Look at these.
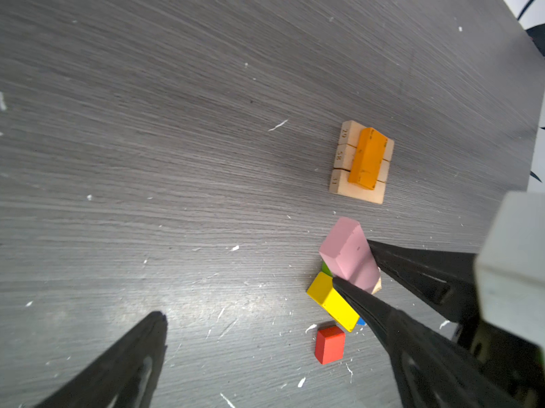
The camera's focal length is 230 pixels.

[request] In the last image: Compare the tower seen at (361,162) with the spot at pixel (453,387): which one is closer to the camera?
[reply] spot at pixel (453,387)
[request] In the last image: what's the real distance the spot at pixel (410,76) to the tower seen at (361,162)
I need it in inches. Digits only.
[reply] 6.4
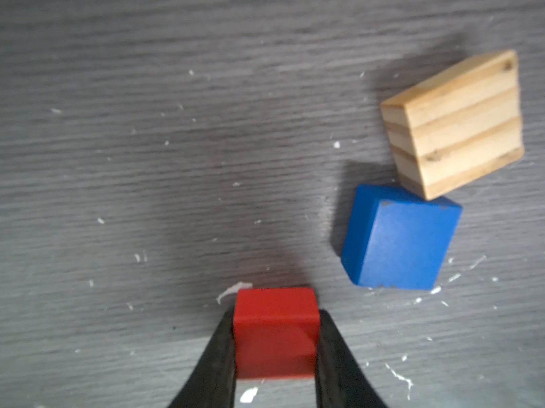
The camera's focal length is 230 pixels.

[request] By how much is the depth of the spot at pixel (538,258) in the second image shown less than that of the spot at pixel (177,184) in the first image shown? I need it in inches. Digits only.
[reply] 3.4
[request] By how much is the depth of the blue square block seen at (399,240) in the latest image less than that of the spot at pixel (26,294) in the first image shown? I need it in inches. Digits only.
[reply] 3.0
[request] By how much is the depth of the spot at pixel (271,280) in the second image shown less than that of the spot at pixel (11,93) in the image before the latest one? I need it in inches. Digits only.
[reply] 1.7
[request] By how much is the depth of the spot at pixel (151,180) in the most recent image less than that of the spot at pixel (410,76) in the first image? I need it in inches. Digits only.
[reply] 8.8
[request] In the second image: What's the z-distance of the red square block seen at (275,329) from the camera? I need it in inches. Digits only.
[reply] 3.3
